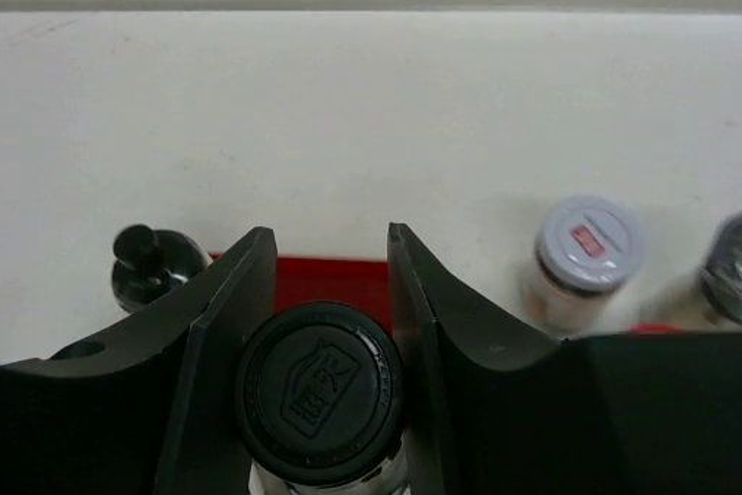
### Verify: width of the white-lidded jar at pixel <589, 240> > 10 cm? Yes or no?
No.

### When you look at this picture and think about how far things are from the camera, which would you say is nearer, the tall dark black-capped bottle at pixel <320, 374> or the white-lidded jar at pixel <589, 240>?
The tall dark black-capped bottle.

